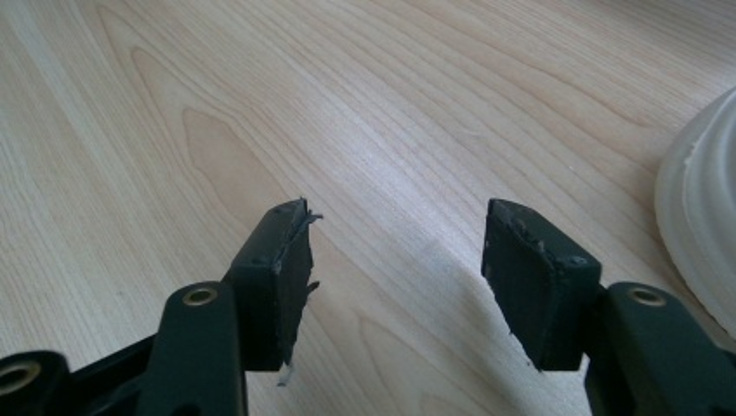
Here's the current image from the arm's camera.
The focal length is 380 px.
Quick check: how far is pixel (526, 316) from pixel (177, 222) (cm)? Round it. 13 cm
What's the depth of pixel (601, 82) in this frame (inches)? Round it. 6 in
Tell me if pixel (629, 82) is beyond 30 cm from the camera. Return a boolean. False
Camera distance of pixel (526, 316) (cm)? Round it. 8 cm
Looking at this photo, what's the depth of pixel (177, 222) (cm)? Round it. 15 cm
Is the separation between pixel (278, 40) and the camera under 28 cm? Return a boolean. True
